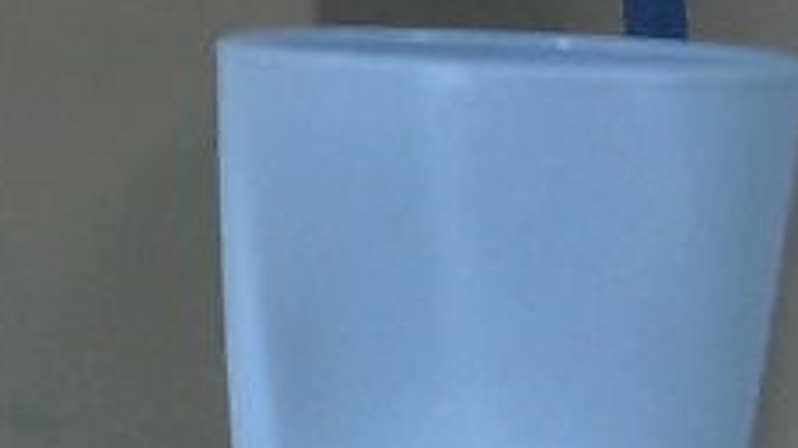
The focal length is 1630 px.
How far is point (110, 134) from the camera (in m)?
0.255
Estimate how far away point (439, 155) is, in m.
0.189
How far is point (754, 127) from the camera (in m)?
0.202
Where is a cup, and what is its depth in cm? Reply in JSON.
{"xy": [505, 243], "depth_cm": 19.0}
